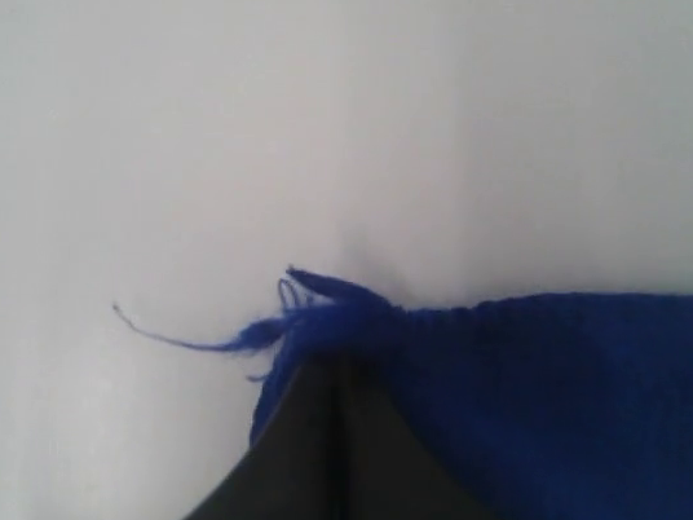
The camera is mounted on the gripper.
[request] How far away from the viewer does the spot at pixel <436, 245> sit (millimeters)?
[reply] About 148 millimeters.
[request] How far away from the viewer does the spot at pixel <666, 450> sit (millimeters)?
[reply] About 135 millimeters.
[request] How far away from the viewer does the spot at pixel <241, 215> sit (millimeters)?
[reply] About 148 millimeters.
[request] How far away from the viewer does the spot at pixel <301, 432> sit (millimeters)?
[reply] About 88 millimeters.
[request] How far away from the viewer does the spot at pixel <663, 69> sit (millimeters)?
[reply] About 161 millimeters.
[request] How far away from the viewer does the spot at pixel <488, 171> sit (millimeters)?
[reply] About 153 millimeters.
